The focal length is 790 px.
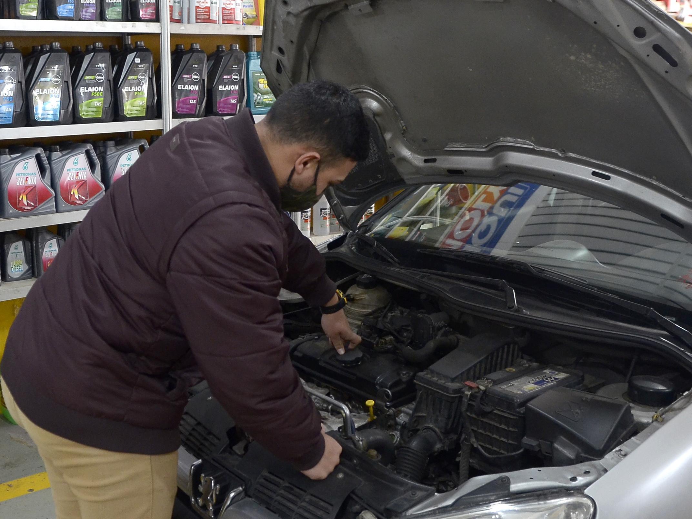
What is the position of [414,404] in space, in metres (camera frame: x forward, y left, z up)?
(2.31, -0.20, -0.43)

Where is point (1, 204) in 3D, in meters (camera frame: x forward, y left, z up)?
(3.69, 1.62, 0.26)

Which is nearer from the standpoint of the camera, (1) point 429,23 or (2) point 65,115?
(1) point 429,23

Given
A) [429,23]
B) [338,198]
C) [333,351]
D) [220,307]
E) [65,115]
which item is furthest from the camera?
[65,115]

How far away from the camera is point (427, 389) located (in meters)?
2.18

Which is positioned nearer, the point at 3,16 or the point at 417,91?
the point at 417,91

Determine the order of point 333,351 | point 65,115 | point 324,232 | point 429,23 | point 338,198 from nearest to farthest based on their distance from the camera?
point 429,23, point 333,351, point 338,198, point 65,115, point 324,232

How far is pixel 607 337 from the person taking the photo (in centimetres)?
213

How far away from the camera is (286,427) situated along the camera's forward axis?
169cm

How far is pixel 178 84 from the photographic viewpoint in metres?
4.15

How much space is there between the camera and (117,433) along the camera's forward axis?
181cm

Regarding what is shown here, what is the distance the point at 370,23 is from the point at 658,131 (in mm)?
826

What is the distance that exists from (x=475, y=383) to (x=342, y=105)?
34.0 inches

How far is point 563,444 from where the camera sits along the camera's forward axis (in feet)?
6.05

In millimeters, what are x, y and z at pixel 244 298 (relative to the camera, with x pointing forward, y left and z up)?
(1600, 207, -79)

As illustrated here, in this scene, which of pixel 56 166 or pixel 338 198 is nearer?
pixel 338 198

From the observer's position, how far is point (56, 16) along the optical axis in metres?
3.66

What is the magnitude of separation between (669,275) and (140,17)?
2813mm

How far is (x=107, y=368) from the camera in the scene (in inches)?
69.9

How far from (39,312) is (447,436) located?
42.9 inches

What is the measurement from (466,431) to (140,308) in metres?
0.90

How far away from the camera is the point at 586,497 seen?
1.59 m

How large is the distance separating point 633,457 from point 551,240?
40.7 inches
